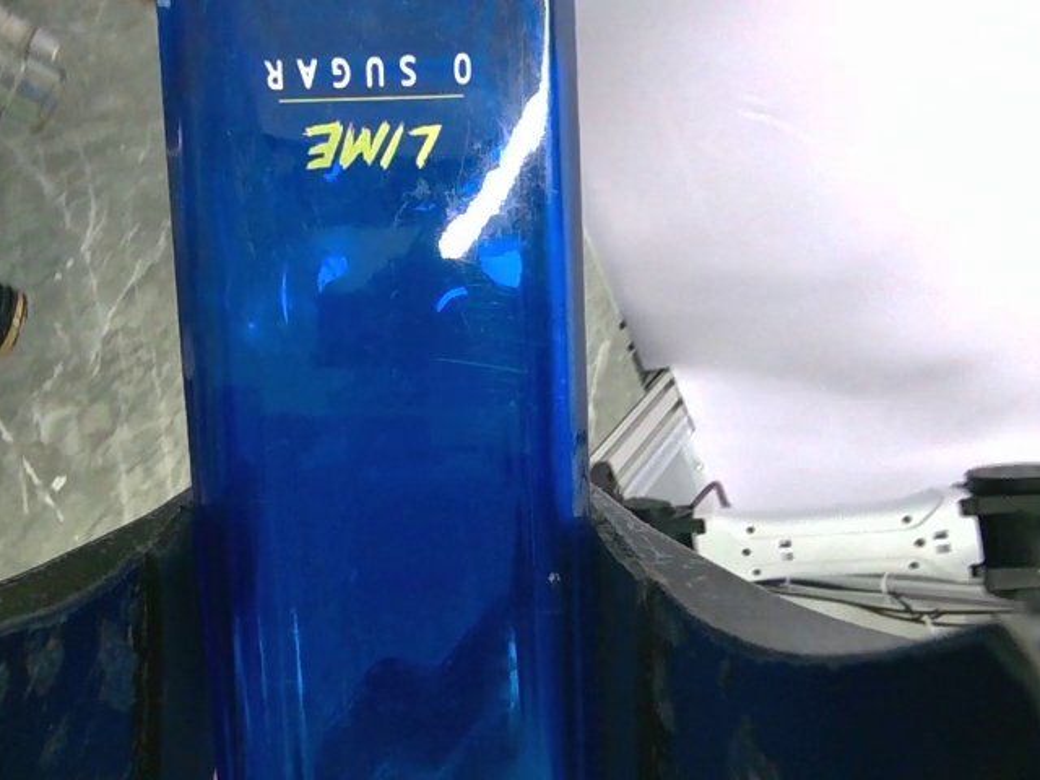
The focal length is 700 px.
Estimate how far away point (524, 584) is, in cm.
10.9
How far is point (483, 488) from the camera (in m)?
0.109
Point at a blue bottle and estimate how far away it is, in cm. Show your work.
Position in the image: (372, 114)
Endpoints: (188, 395), (583, 381)
Size in the image = sqrt((583 - 188)^2 + (395 - 381)^2) = 395 px
Physical size: about 6.2 cm
Depth = focal length * physical size / size in the image = 700 * 6.2 / 395 = 11.0 cm
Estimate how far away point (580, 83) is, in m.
0.765
